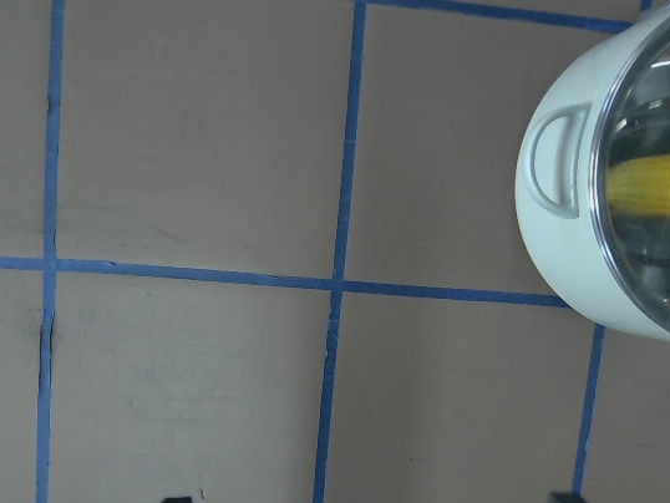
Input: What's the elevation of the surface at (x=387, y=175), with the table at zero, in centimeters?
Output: 0
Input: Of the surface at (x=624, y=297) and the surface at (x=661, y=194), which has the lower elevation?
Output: surface at (x=661, y=194)
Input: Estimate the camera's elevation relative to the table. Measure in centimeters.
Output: 49
